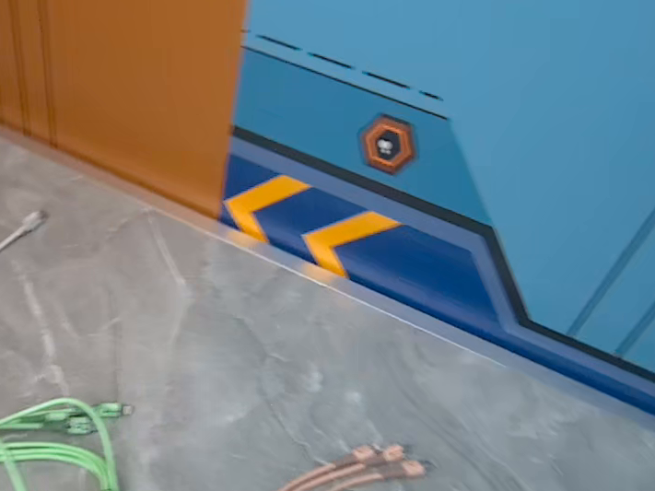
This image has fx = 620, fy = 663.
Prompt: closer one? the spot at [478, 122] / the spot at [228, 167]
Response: the spot at [478, 122]

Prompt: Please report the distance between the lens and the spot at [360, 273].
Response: approximately 592 mm

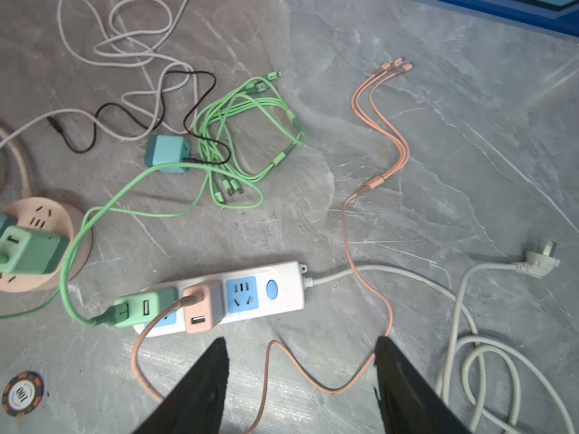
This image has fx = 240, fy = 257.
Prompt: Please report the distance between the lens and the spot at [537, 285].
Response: approximately 311 mm

